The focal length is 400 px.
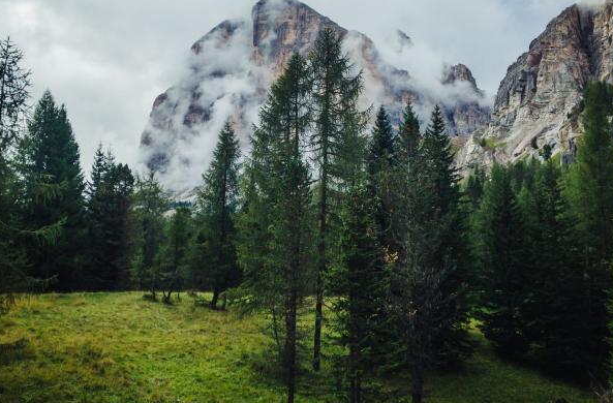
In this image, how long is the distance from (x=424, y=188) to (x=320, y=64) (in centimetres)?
978

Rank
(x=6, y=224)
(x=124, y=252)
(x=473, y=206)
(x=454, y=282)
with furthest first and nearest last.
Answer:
(x=473, y=206)
(x=124, y=252)
(x=454, y=282)
(x=6, y=224)

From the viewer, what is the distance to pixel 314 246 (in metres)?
19.7

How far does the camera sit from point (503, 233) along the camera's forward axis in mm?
31515

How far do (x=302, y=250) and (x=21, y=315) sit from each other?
18.9 m

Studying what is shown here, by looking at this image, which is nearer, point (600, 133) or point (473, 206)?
point (600, 133)

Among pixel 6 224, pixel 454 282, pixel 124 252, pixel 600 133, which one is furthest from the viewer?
pixel 124 252

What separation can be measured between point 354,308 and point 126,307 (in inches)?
856

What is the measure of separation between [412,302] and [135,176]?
41982 millimetres

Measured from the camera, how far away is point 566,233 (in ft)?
93.6

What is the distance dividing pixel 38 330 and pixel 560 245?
3398cm

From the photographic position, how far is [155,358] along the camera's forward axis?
2170cm

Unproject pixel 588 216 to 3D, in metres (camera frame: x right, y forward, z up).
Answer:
(22.67, 31.41, -1.20)

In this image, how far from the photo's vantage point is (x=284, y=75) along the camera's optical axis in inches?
983

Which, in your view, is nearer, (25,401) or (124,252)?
(25,401)

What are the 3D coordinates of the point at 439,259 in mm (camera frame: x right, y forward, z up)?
(8837, 26175, -3860)

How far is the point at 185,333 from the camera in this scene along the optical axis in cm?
2626

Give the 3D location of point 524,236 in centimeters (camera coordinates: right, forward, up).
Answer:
(1723, 3103, -273)

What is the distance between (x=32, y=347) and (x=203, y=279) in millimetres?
15717

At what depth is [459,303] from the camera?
25738mm

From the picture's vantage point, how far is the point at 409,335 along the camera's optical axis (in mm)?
19590

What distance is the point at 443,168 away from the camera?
30.5m

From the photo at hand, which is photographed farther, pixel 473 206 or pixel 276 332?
pixel 473 206
